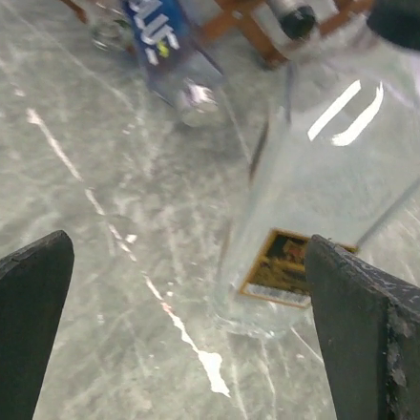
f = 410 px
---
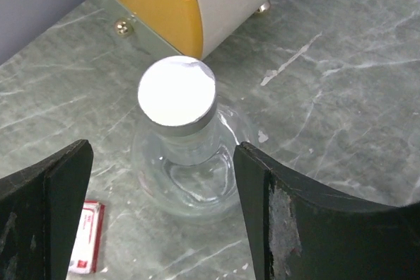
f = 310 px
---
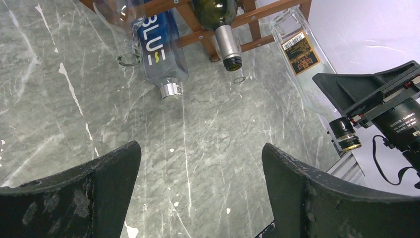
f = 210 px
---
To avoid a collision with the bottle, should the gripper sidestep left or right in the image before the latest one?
left

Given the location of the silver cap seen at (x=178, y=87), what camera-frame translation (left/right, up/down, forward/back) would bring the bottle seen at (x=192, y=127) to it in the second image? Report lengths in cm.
left by 0.6 centimeters, up by 1.6 centimeters, forward by 0.1 centimeters

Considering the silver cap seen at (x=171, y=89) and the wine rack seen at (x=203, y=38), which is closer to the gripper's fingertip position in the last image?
the silver cap

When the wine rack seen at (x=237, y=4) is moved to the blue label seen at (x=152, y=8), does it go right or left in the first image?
left

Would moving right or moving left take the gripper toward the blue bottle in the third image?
left

